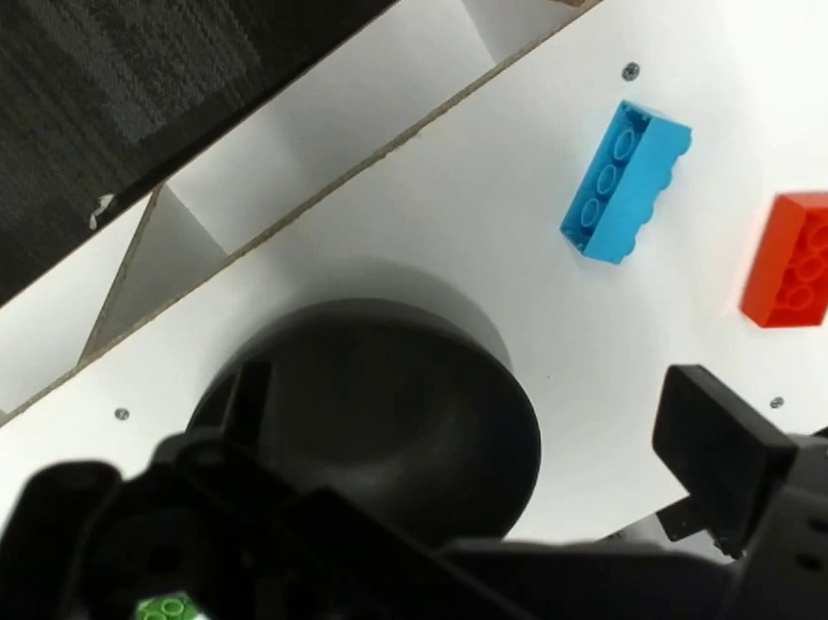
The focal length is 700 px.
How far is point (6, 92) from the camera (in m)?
1.072
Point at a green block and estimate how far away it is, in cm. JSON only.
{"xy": [163, 615], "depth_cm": 44.0}
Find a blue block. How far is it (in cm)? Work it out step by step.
Position in the image: (645, 140)
Endpoints: (589, 167), (654, 200)
Size in pixels = √((654 − 589)² + (200 − 167)²) = 73 px
Physical size ≈ 3.3 cm
Distance = focal length × physical size ÷ size in pixels = 700 × 3.3 ÷ 73 = 31.6 cm
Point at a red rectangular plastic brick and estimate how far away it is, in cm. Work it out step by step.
Position in the image: (816, 219)
Endpoints: (773, 326), (826, 192)
Size in pixels = √((826 − 773)² + (326 − 192)²) = 144 px
Physical size ≈ 6.8 cm
Distance = focal length × physical size ÷ size in pixels = 700 × 6.8 ÷ 144 = 33.1 cm
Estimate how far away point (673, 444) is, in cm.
15.3
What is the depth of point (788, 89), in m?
0.316
